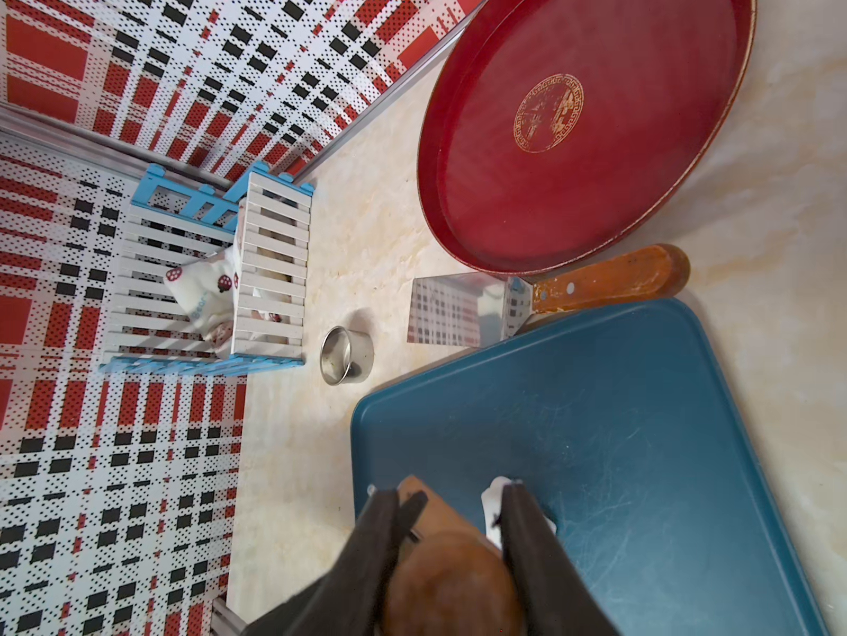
I'm about to grab the wooden handle seen at (646, 274). How wide is it? Tell me briefly. Approximately 2 cm.
In three-dimensional space, how far apart are the red round tray seen at (586, 94) and the wooden handle seen at (646, 274)? Tell me briefly. Around 21 cm.
Which sits further from the lens, the wooden handle seen at (646, 274) or the red round tray? Tell me briefly. The red round tray, I'd say.
